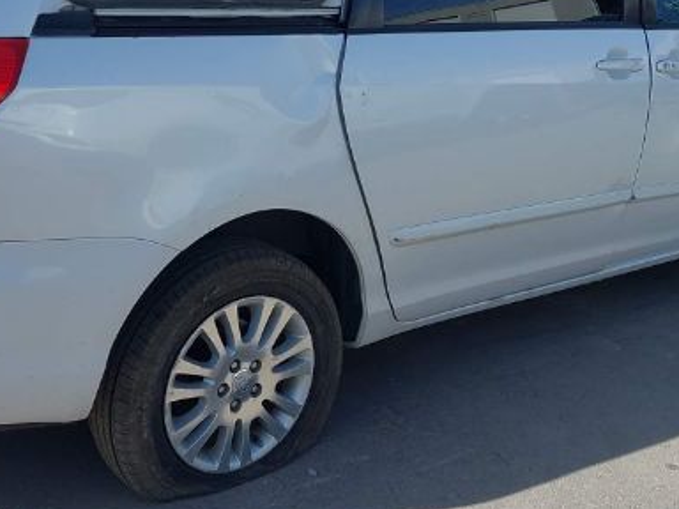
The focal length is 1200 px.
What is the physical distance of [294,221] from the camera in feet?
11.1

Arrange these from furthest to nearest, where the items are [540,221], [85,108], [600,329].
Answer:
[600,329] > [540,221] > [85,108]

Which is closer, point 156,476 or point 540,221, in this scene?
point 156,476

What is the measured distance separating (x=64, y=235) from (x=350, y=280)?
40.4 inches

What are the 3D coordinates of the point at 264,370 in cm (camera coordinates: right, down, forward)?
(-21, 32, 334)

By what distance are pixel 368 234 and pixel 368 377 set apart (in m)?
0.86

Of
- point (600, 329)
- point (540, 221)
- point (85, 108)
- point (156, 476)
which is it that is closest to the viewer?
point (85, 108)

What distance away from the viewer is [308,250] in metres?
3.55

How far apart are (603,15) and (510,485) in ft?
5.13

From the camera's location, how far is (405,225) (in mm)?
3493

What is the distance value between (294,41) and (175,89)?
42 cm

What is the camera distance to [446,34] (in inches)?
137

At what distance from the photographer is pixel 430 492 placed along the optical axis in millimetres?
3440

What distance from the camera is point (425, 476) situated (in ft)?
11.6

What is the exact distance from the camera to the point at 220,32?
2.98 metres

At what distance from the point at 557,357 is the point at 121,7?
223 centimetres

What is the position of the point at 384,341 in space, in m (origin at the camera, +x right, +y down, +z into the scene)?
(0.16, 0.32, 4.43)

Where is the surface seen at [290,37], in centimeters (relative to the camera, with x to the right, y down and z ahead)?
(-13, -57, 312)

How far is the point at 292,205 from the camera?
10.4 feet

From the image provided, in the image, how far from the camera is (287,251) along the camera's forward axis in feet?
11.4

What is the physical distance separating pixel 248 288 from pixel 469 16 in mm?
1102
